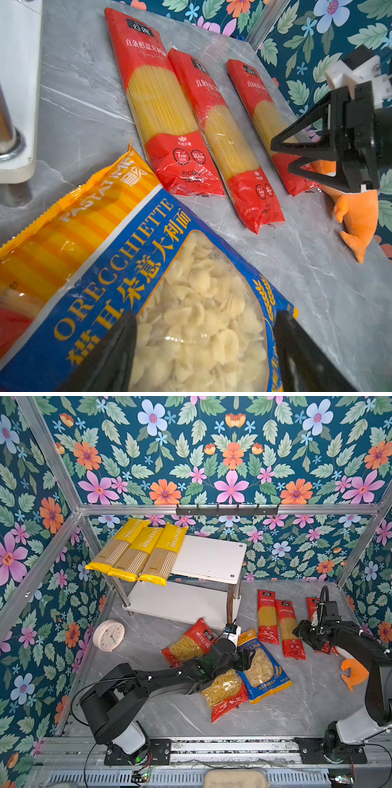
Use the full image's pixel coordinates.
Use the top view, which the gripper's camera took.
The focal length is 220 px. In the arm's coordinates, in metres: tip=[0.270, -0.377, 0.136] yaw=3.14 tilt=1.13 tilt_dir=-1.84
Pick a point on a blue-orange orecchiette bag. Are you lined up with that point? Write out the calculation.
Blue-orange orecchiette bag: at (124, 271)
Where the gripper would land if it went straight down: (134, 342)
Error right in the image ≈ -0.027 m
Error up in the image ≈ 0.037 m
Image right, in the arm's axes = (cos(yaw), sin(yaw)) = (cos(3.14), sin(3.14)) = (-1.000, 0.002)
Image up, in the arm's axes = (-sin(yaw), cos(yaw)) = (-0.002, -1.000)
Move = error right × image right + error up × image up = -0.027 × (-1.000, 0.002) + 0.037 × (-0.002, -1.000) = (0.027, -0.037) m
New position = tip + move = (0.270, -0.377) + (0.027, -0.037) = (0.297, -0.414) m
Length of the move = √(0.027² + (-0.037)²) = 0.046 m
Lined up (within 0.02 m)? 0.046 ≥ 0.02, so no
